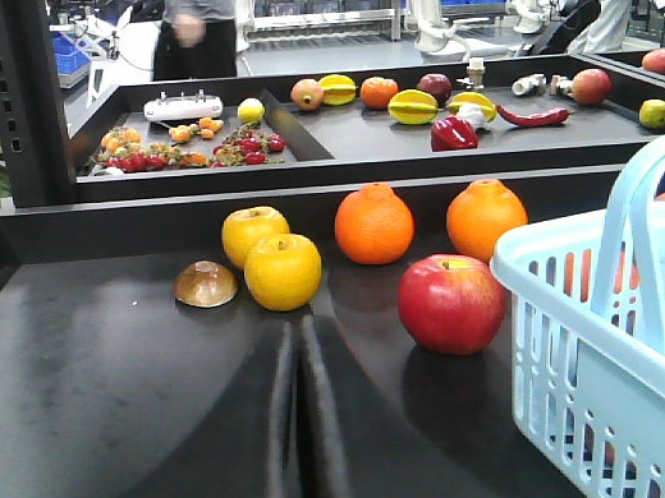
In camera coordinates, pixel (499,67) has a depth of 1.60 metres.
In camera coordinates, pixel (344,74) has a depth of 1.58 metres.
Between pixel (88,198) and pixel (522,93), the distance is 1.08 metres.
